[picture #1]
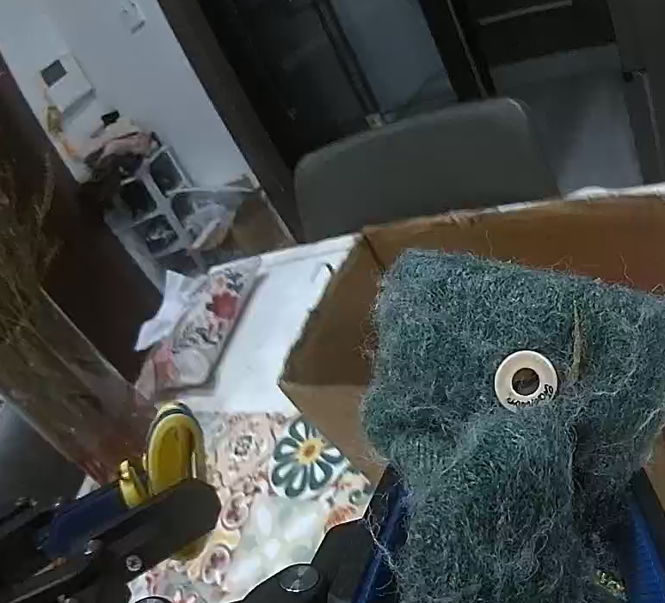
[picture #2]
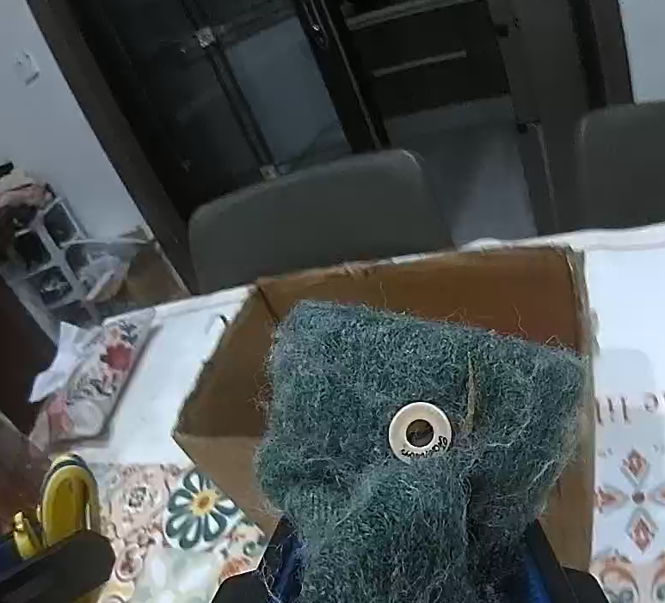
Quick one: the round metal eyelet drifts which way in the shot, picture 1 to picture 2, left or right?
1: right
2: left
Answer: 2
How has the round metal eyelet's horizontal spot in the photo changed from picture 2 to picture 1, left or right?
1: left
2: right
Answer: 2
